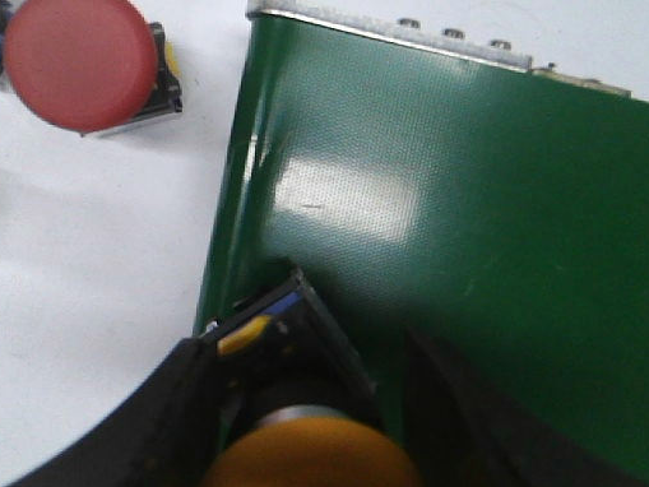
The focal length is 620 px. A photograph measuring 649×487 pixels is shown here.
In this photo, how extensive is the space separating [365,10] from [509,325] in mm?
131

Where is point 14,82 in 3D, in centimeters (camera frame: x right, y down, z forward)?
(-8.1, -4.2, 16.2)

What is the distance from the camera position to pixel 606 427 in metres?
0.198

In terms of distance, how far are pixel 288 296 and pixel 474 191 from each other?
0.252 feet

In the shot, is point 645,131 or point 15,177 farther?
point 15,177

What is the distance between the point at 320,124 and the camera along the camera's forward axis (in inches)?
6.91

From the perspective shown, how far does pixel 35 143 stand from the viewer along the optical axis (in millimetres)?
232

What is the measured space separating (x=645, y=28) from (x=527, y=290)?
0.139 metres

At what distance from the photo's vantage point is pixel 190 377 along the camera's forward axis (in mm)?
106

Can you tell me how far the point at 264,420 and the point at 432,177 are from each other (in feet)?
0.317

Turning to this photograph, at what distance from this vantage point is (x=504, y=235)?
18.7 centimetres

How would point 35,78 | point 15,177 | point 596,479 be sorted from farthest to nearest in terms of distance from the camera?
point 15,177
point 35,78
point 596,479

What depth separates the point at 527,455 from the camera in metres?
0.081

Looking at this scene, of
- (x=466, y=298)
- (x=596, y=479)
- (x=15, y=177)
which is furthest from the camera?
(x=15, y=177)

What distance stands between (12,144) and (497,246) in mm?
177

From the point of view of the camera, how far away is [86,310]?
241mm

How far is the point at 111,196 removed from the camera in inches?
9.34

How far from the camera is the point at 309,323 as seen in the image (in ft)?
0.443

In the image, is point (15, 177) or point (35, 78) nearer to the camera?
point (35, 78)

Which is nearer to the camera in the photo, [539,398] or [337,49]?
[337,49]

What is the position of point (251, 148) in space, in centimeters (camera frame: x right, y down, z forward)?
(-2.1, -2.7, 17.6)

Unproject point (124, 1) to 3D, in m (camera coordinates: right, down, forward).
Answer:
(-0.053, -0.064, 0.164)
